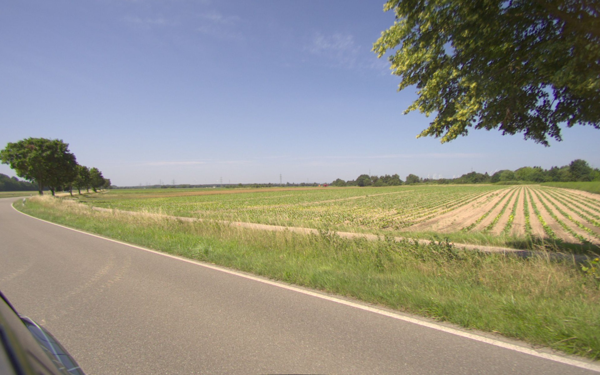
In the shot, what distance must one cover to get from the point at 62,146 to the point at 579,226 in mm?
67623

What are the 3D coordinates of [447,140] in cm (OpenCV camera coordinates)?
(286, -83, 587)

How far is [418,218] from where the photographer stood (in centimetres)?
2250

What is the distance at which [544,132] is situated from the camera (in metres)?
7.25

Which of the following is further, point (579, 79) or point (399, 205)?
point (399, 205)

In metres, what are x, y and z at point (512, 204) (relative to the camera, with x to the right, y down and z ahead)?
(22.78, 1.88, 32.64)

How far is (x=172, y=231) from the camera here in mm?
9852

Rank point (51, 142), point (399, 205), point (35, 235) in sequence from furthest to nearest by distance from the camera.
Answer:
point (51, 142), point (399, 205), point (35, 235)

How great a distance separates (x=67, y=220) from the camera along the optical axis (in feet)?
50.2

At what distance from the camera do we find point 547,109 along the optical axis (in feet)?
21.7

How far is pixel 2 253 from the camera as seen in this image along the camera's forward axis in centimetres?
783

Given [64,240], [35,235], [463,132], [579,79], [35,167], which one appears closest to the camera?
[579,79]

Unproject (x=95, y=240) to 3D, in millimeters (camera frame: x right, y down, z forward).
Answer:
(-6463, 1706, 10095)

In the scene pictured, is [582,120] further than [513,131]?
No

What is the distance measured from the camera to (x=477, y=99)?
17.5 ft

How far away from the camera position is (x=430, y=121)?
20.7ft

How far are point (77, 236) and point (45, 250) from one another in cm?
313

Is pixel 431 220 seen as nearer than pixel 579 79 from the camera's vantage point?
No

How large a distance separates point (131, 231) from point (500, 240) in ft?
39.6

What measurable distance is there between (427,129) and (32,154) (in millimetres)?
62006

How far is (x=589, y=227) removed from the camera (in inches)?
604

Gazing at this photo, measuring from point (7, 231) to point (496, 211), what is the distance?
32.8 meters

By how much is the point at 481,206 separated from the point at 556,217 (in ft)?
39.0
